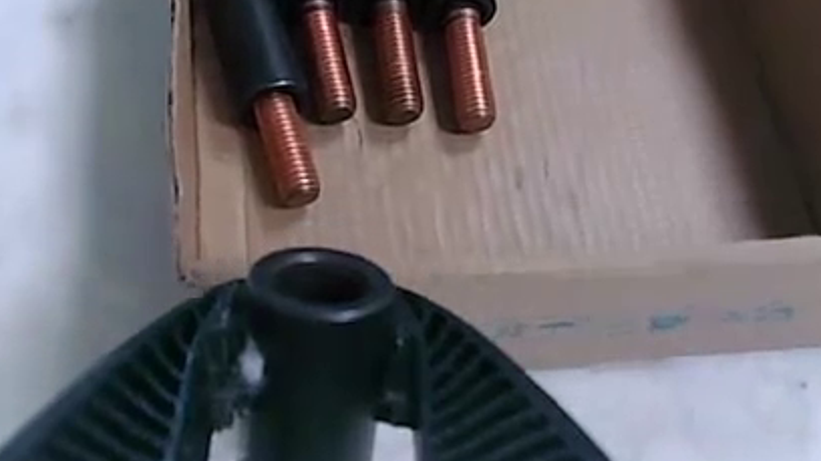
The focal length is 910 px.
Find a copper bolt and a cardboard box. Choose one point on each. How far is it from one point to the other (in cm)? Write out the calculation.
Copper bolt: pixel (463, 33), depth ≈ 22.2 cm
Cardboard box: pixel (727, 158), depth ≈ 22.2 cm
Difference across the image ≈ 7.1 cm
Depth difference = 22.2 − 22.2 = 0.0 cm
Straight-line distance = √(difference across the image² + depth difference²) = √(7.1² + 0.0²) = 7.1 cm
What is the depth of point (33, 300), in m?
0.191
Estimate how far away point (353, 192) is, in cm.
21.0
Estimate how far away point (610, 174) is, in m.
0.217
